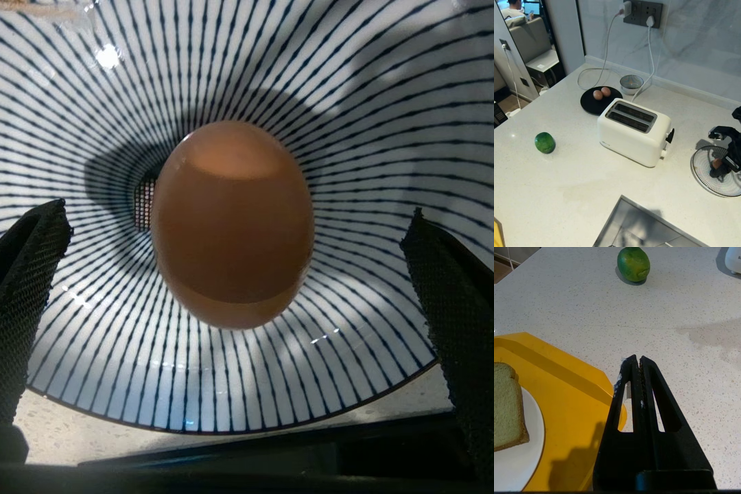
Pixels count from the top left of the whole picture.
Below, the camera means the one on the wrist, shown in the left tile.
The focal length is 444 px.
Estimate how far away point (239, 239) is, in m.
0.10
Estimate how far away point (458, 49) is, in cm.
10.2
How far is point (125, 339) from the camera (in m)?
0.18
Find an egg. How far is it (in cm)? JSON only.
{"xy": [232, 223], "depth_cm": 10.3}
